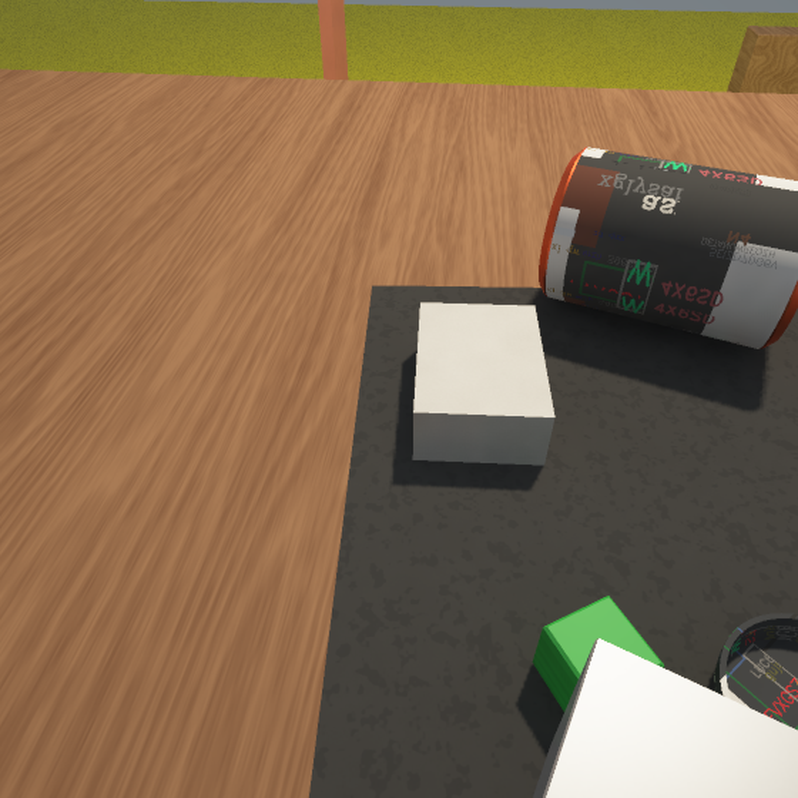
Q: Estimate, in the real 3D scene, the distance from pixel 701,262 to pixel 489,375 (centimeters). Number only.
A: 10.6
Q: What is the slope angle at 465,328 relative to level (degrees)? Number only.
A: 0
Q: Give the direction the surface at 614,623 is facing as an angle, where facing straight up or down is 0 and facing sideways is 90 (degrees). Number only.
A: 0
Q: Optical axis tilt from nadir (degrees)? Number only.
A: 48
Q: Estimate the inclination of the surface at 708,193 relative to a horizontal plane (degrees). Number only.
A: 23
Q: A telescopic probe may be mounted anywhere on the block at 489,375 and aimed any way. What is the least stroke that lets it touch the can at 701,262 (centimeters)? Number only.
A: 2.6
